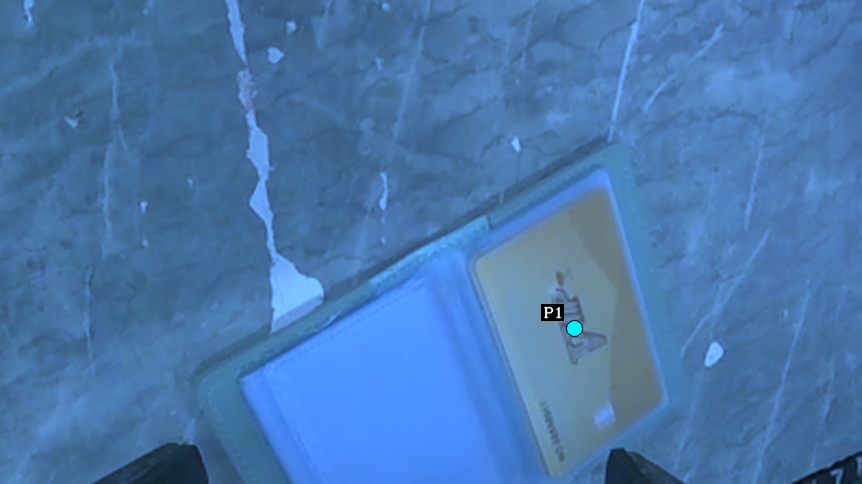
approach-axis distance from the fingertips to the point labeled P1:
109 mm
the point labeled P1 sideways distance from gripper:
right 44 mm
